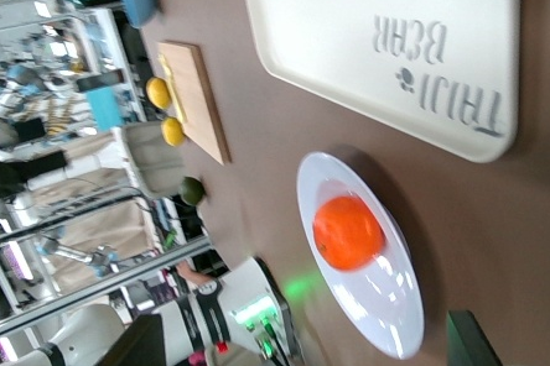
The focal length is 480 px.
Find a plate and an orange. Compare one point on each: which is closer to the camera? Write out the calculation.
Plate: at (378, 296), depth ≈ 51.1 cm
Orange: at (348, 234), depth ≈ 45.0 cm
Comparison: 45.0 < 51.1
Closer to the camera: orange
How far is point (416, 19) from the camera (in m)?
0.331
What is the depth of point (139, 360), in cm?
12.9
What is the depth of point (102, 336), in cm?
85.2
